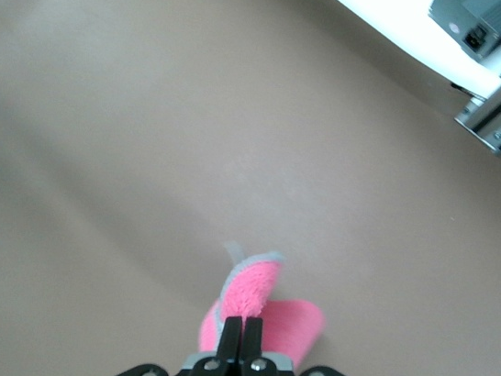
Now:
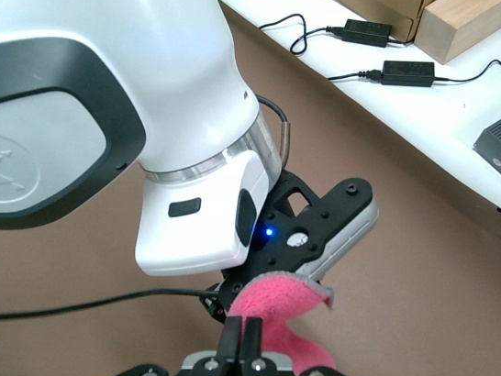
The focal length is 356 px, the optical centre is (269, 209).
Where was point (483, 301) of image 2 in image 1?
[430, 190]
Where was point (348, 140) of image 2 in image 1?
[279, 14]
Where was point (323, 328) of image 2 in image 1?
[256, 236]
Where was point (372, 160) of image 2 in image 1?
[309, 37]
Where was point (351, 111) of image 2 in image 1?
out of view
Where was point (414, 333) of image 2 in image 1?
[355, 231]
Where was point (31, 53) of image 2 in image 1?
out of view
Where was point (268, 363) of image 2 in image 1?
on the gripper
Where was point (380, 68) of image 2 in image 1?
out of view
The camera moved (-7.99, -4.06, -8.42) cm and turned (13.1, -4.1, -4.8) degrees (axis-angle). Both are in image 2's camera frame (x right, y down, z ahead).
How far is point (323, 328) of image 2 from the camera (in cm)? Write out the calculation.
Match in image 1: (256, 236)
Lens distortion: small
With the camera's turn undone = (256, 236) rotated by (-13.1, 4.1, 4.8) degrees = (276, 321)
Disparity in x = 276 - 323 = -47 px
Pixels from centre = 276 - 269 = 7 px
Depth = (focal length * move right - pixels from centre * move ahead) / disparity = (356 * (-7.99) - 7 * (-8.42)) / (-47) = (-2844.44 - (-58.94)) / (-47) = -2785.5 / (-47) = 59.3 cm
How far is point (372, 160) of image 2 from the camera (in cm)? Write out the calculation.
Match in image 1: (309, 37)
Lens distortion: small
With the camera's turn undone = (309, 37) rotated by (-13.1, 4.1, 4.8) degrees = (341, 132)
Disparity in x = 341 - 372 = -31 px
Pixels from centre = 341 - 269 = 72 px
Depth = (focal length * move right - pixels from centre * move ahead) / disparity = (356 * (-7.99) - 72 * (-8.42)) / (-31) = (-2844.44 - (-606.24)) / (-31) = -2238.2 / (-31) = 72.2 cm
